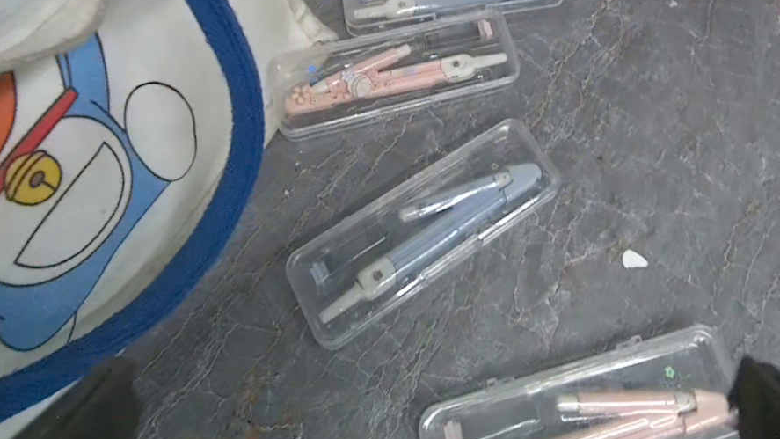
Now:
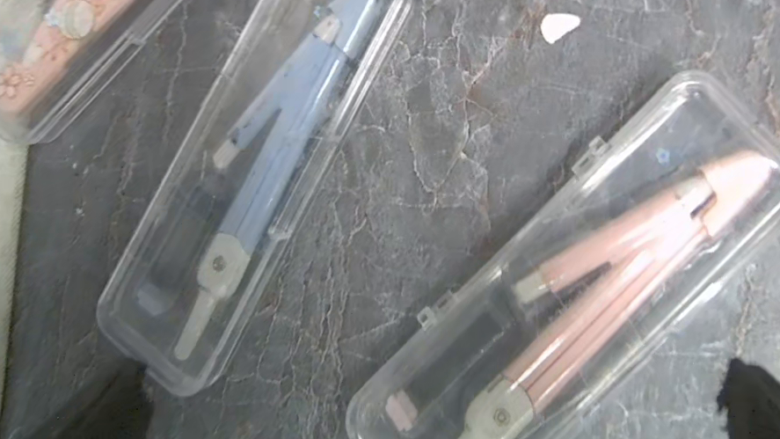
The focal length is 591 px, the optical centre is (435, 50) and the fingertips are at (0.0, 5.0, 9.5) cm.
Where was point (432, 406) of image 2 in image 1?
out of view
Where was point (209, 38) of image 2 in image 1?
[419, 141]
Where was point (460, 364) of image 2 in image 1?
[501, 426]
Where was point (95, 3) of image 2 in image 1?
[374, 83]
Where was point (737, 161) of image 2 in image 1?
[717, 397]
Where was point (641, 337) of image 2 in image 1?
out of view
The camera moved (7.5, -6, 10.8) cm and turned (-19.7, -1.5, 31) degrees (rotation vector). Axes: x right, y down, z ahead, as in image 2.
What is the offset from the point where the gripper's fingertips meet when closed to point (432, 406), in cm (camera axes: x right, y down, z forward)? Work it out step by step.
Same point in image 1: out of view, so can't triangulate
Depth: about 17.2 cm
Right of the camera: about -0.1 cm
Down from the camera: about 9.7 cm
From the fingertips = (right, down, depth) - fingertips = (-0.1, 9.7, 17.2) - (0.0, 5.0, 9.5) = (-0.1, 4.7, 7.7) cm
Between the fingers? no
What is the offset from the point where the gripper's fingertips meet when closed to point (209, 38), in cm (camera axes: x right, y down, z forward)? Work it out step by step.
Same point in image 1: (419, 141)
Lens distortion: small
Without the rotation = (419, 141) rotated by (19.7, 1.5, -31) degrees = (429, -63)
Parallax in x = 429 - 209 = 220 px
Pixels from centre = 429 - 435 = -6 px
Depth = (focal length * move right - pixels from centre * move ahead) / parallax = (591 * 7.5 - (-6) * 10.8) / 220 = (4432.5 - (-64.8)) / 220 = 4497.3 / 220 = 20.4 cm
Right of the camera = (x - centre x) * depth / focal length = (209 - 435) * 20.4 / 591 = -7.8 cm
Down from the camera = (y - centre y) * depth / focal length = (38 - 50) * 20.4 / 591 = -0.4 cm
From the fingertips = (right, down, depth) - fingertips = (-7.8, -0.4, 20.4) - (0.0, 5.0, 9.5) = (-7.8, -5.4, 10.9) cm
Between the fingers? no
